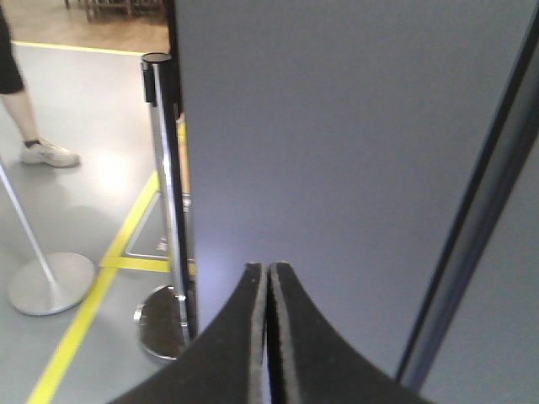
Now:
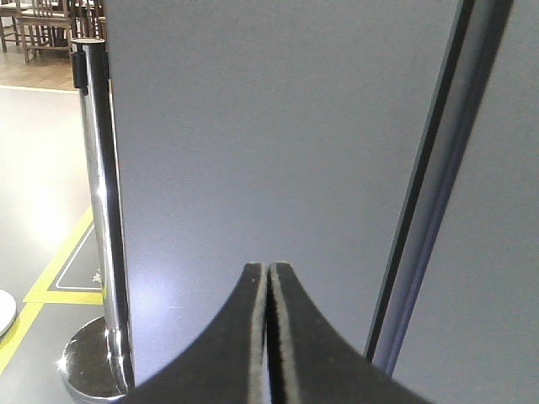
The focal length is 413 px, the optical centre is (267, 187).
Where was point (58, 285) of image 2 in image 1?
[129, 252]
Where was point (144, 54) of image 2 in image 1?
[214, 122]
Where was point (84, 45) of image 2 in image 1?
[153, 64]
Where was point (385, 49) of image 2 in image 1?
[433, 118]
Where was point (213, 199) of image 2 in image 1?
[269, 234]
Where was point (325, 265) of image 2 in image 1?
[368, 289]
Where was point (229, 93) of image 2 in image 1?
[286, 152]
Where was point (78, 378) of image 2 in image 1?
[149, 339]
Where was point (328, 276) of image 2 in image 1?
[370, 297]
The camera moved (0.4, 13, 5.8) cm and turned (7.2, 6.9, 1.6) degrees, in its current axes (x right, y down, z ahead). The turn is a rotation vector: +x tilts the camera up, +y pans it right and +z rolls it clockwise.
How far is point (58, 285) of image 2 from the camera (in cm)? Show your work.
In image 1: (129, 252)
Lens distortion: small
Corrected for the turn = (129, 252) rotated by (-7.2, -6.9, -1.6) degrees = (69, 316)
Disparity in y = 316 - 285 = 31 px
Pixels from centre = 316 - 187 = 129 px
Depth = (focal length * move down - pixels from centre * move ahead) / disparity = (413 * 13 - 129 * 5.8) / 31 = (5369 - 748.2) / 31 = 4620.8 / 31 = 149.1 cm
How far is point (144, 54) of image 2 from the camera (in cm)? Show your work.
In image 1: (214, 122)
Lens distortion: small
Corrected for the turn = (214, 122) rotated by (-7.2, -6.9, -1.6) degrees = (162, 176)
Disparity in y = 176 - 54 = 122 px
Pixels from centre = 176 - 187 = -11 px
Depth = (focal length * move down - pixels from centre * move ahead) / disparity = (413 * 13 - (-11) * 5.8) / 122 = (5369 - (-63.8)) / 122 = 5432.8 / 122 = 44.5 cm
